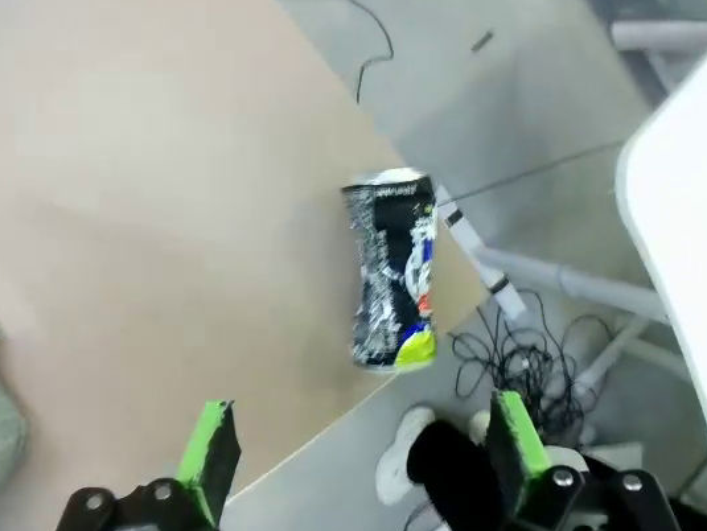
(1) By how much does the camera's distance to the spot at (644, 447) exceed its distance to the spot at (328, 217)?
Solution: around 117.5 centimetres
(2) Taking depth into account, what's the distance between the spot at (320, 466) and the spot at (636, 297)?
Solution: around 94.9 centimetres
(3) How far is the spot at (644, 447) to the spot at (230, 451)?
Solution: around 186.2 centimetres
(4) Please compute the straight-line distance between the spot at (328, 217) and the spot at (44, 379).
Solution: around 22.5 centimetres
